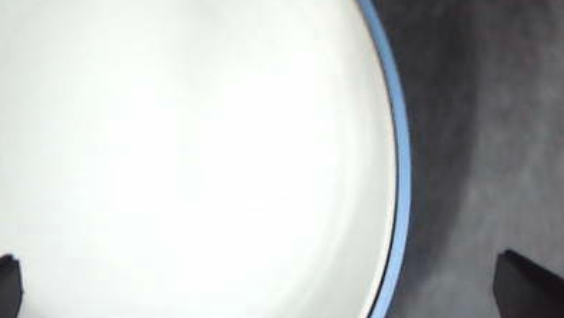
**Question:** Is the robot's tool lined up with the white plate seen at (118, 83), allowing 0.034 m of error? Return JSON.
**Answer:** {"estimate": false}

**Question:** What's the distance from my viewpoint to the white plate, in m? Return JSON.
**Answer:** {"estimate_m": 0.233}

